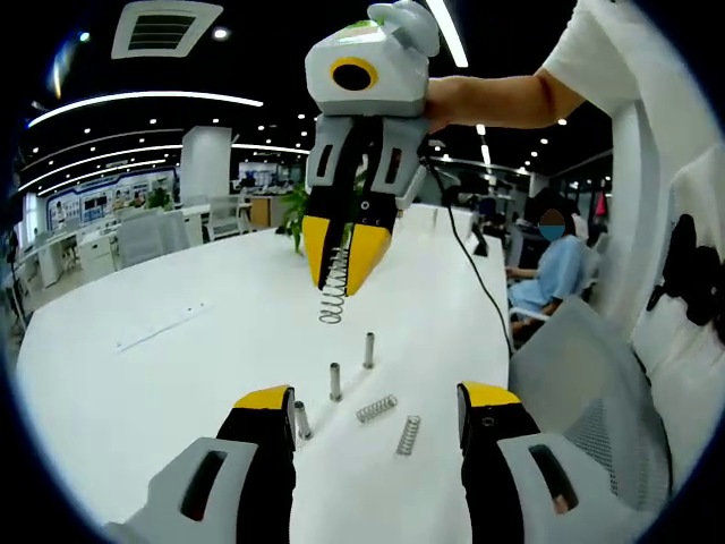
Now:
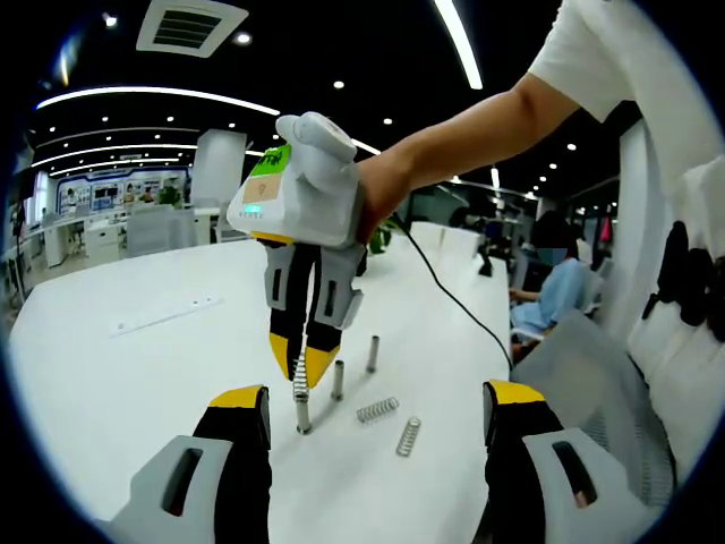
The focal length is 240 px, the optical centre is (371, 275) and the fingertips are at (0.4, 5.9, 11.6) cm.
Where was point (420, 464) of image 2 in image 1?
[420, 462]
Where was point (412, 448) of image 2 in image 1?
[413, 447]
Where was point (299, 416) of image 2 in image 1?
[300, 422]
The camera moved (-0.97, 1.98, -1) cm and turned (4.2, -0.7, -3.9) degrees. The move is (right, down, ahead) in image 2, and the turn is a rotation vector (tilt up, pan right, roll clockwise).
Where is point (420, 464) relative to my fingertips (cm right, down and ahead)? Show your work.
Same point in image 1: (420, 462)
Lens distortion: too large to triangulate
Estimated depth ≈ 19.3 cm
Right of the camera ≈ 5.2 cm
Down from the camera ≈ 20.1 cm
From the fingertips = (right, down, depth) - fingertips = (5.2, 20.1, 19.3) - (0.4, 5.9, 11.6) = (4.8, 14.2, 7.7) cm
If I closed now, would that point be between the fingertips? no
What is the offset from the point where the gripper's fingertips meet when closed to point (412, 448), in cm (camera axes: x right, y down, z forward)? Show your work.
Same point in image 1: (413, 447)
Lens distortion: too large to triangulate
Estimated depth ≈ 21.4 cm
Right of the camera ≈ 4.5 cm
Down from the camera ≈ 19.4 cm
From the fingertips = (right, down, depth) - fingertips = (4.5, 19.4, 21.4) - (0.4, 5.9, 11.6) = (4.1, 13.5, 9.8) cm
If I closed now, would that point be between the fingertips? no
